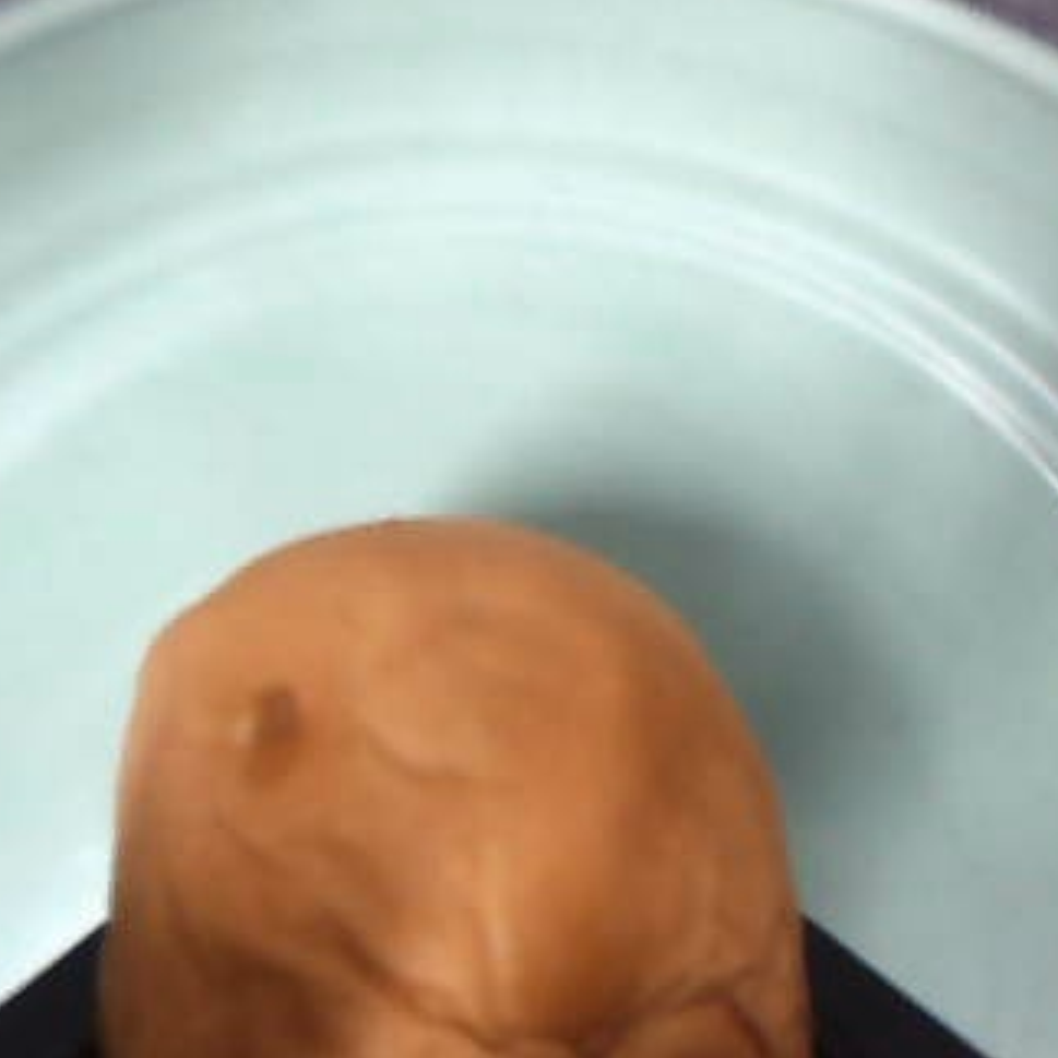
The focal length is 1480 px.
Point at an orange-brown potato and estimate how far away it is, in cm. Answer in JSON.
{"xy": [460, 1036], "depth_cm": 8.6}
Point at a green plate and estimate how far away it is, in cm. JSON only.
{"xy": [699, 250], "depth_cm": 14.6}
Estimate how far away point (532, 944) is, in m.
0.09
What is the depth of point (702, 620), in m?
0.14
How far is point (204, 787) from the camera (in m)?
0.10
